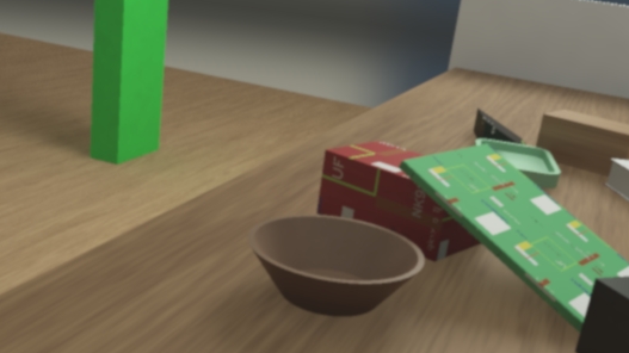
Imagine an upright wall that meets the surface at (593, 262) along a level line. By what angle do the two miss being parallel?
67 deg
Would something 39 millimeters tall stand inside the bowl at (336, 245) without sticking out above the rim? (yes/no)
No
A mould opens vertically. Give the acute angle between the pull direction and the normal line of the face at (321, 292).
54 deg
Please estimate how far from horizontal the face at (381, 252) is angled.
54 deg
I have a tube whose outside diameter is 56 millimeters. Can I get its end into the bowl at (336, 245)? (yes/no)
Yes
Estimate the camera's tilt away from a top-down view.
74 deg
